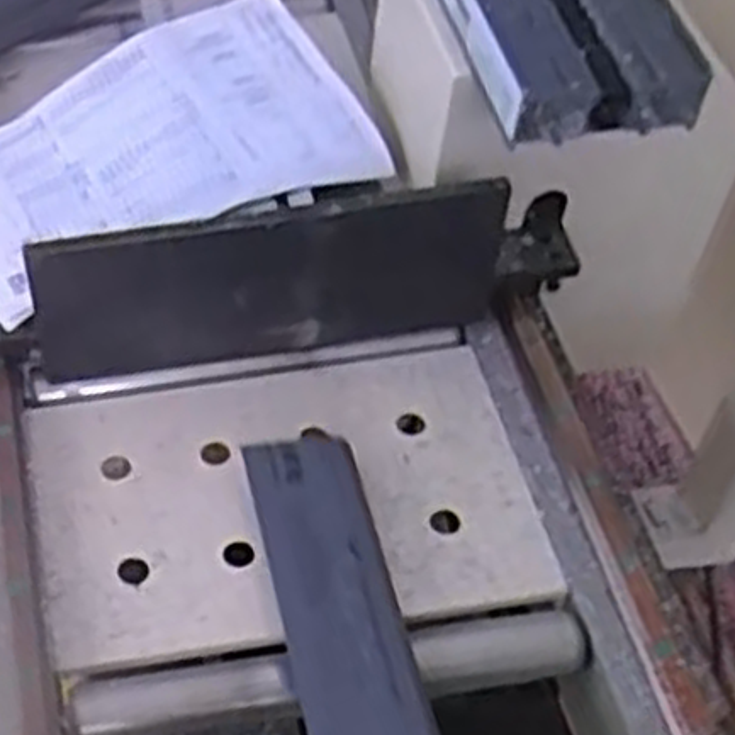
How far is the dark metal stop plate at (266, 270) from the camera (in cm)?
79.6
